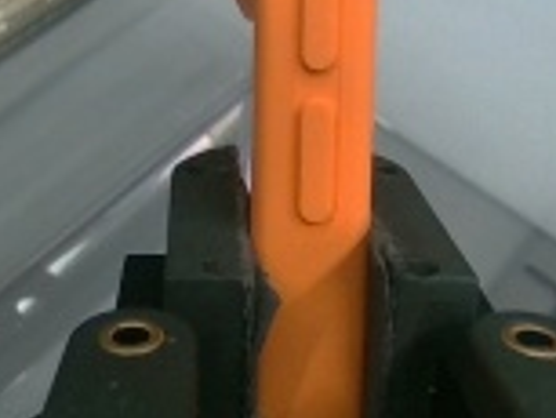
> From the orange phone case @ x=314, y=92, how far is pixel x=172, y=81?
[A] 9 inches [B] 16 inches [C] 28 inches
[A]
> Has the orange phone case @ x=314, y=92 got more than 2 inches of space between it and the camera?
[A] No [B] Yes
[B]
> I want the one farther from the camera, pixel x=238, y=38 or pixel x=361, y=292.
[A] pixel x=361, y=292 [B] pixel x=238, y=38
[B]
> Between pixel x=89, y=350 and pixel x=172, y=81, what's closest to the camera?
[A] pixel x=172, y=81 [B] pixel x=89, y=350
[B]
